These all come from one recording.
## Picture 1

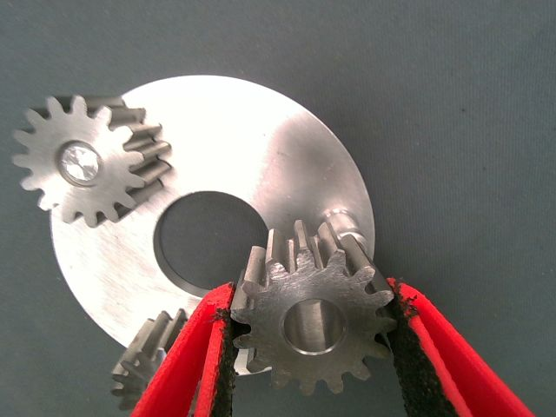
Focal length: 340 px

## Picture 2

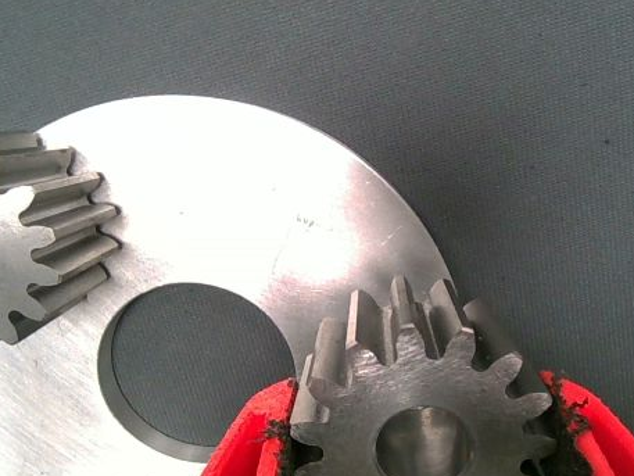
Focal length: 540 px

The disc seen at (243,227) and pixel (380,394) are 61 mm apart.
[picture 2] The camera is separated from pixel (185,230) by 127 mm.
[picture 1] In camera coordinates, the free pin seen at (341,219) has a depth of 135 mm.
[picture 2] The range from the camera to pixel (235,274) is 129 mm.
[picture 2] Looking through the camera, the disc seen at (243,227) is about 126 mm away.
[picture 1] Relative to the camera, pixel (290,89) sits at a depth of 128 mm.
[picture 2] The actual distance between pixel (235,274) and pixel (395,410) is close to 62 mm.
